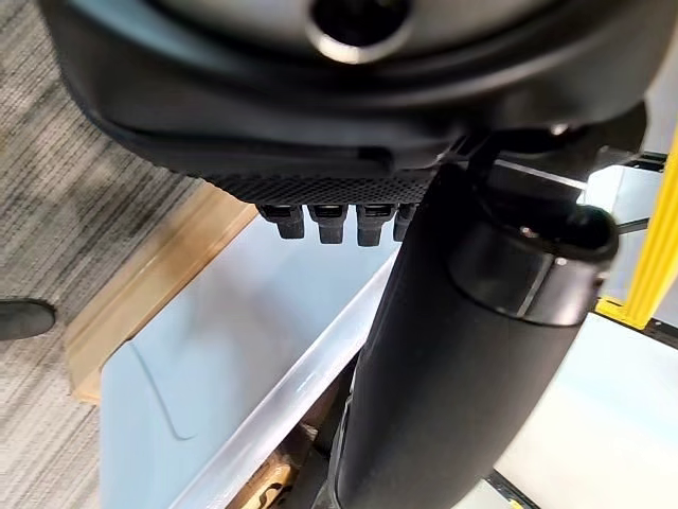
How much more depth does the spot at (142,400) have than the spot at (381,471)? (Unit: cm) Tell me briefly. -> The spot at (142,400) is 25.7 centimeters farther back.
How much more depth does the spot at (225,269) have than the spot at (362,339)? (Unit: cm) Tell me briefly. -> The spot at (225,269) is 13.8 centimeters farther back.
How much more depth does the spot at (251,247) have than the spot at (539,256)? (Unit: cm) Tell me briefly. -> The spot at (251,247) is 34.8 centimeters farther back.
If you stretched a string from the spot at (381,471) straight to the spot at (539,256), how long would it be? (Unit: cm) Tell me briefly. -> That's roughly 5.9 centimeters.
